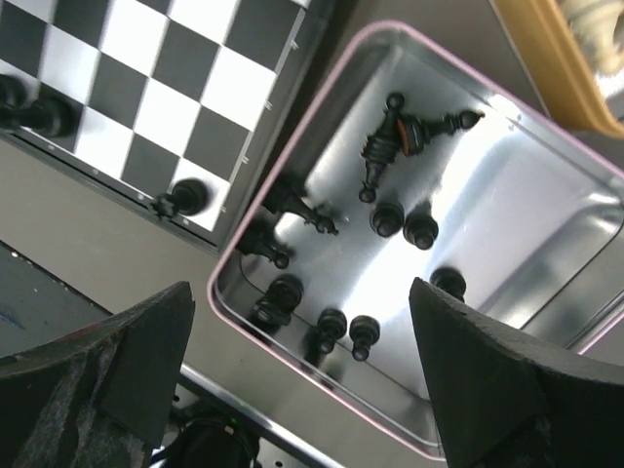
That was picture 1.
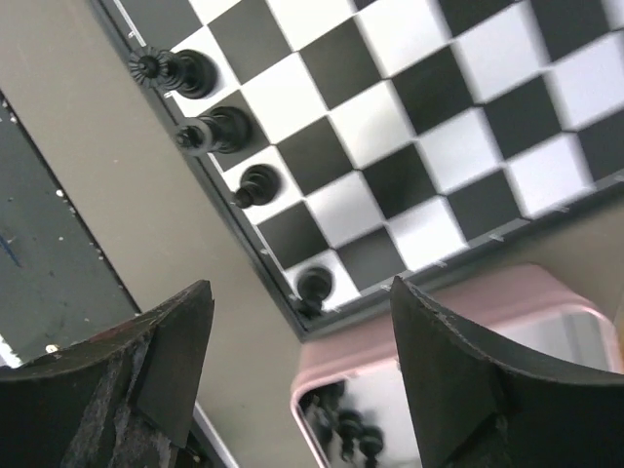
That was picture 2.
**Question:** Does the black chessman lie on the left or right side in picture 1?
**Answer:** Left

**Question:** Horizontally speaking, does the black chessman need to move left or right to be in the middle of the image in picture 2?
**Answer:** Right

